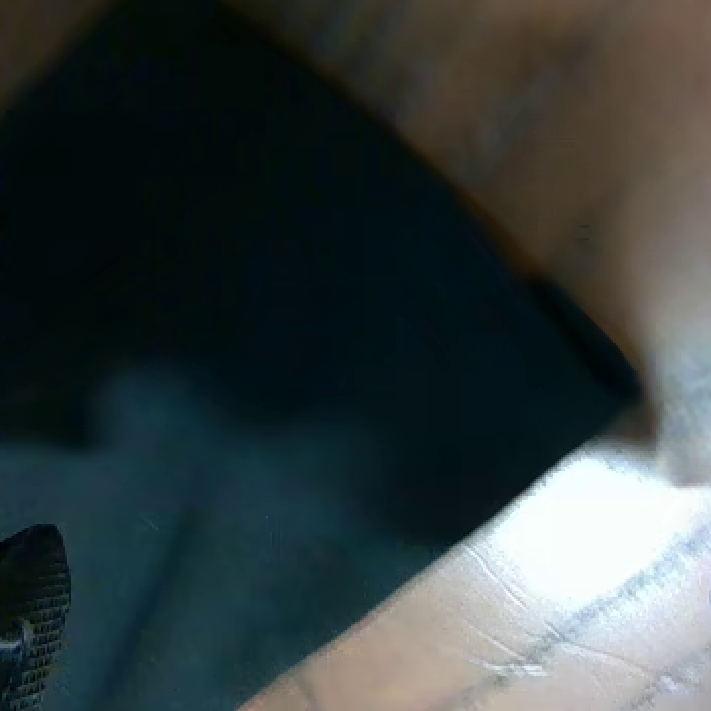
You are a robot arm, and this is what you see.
- hmm, the black garment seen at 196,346... left of my hand or right?
- left
- The black garment - up or down from the gripper's centerline in the wrist image?
- up
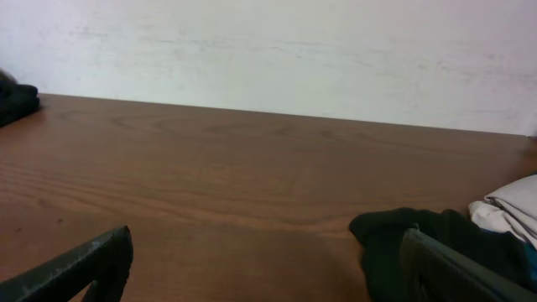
- hmm, the black garment seen at 492,248... left of my hand or right?
- right
